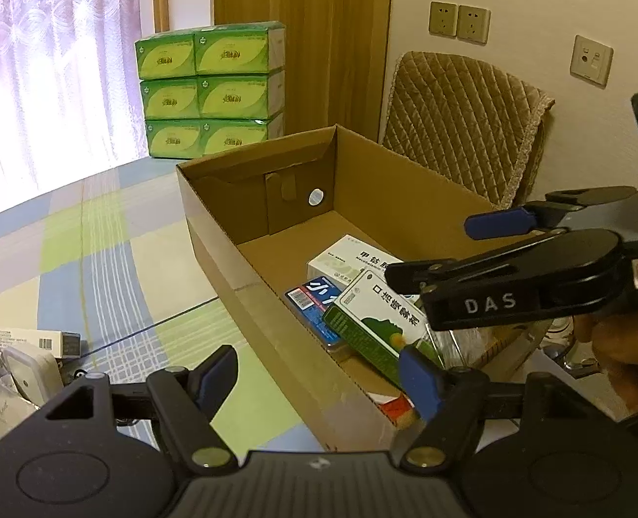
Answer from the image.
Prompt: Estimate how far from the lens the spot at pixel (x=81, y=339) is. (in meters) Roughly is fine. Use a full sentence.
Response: From the lens, the spot at pixel (x=81, y=339) is about 0.33 m away.

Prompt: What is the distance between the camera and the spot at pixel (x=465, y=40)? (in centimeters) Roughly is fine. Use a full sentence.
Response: The estimated depth of the spot at pixel (x=465, y=40) from the camera is 71 cm.

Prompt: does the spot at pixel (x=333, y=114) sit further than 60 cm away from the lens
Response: yep

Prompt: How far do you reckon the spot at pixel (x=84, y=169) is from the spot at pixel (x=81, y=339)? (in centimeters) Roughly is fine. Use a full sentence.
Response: The distance of the spot at pixel (x=84, y=169) from the spot at pixel (x=81, y=339) is about 132 cm.

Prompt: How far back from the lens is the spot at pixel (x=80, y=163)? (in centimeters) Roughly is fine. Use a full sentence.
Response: From the lens, the spot at pixel (x=80, y=163) is about 129 cm away.

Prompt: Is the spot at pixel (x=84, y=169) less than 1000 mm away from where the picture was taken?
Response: nope

